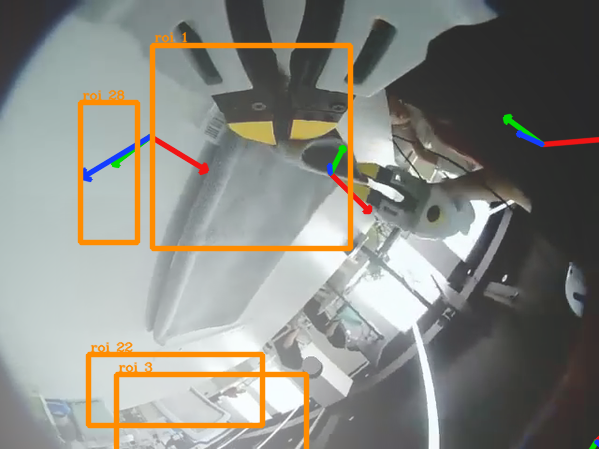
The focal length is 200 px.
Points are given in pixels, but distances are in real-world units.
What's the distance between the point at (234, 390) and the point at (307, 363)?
about 200.5 cm
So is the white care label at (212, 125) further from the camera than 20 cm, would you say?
no
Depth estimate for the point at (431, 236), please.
about 20.2 cm
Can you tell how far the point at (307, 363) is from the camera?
about 206.6 cm
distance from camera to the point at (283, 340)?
about 204.7 cm
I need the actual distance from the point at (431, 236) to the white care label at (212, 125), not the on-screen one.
about 26.2 cm
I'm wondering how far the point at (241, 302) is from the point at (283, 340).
about 209.0 cm
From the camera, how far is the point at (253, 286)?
about 30.0 cm
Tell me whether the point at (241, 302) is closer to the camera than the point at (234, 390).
yes
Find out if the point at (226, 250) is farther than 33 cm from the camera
no
